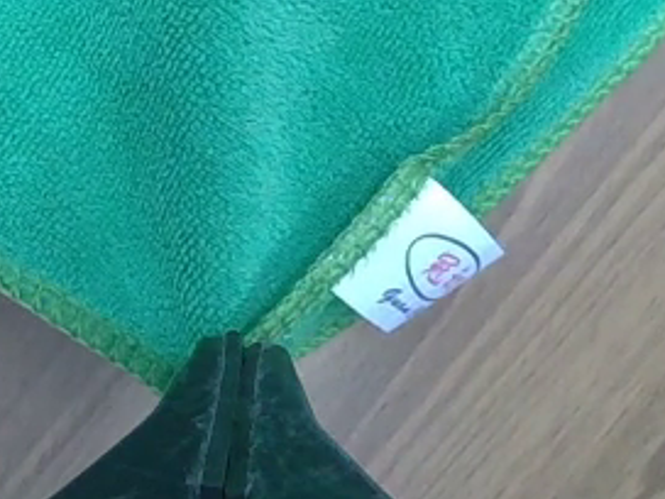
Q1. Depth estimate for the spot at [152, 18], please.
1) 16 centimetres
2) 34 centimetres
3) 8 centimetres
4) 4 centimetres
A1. 1) 16 centimetres

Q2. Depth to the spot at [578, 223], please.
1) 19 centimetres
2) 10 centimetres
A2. 1) 19 centimetres

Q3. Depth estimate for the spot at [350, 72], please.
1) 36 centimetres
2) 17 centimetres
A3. 2) 17 centimetres

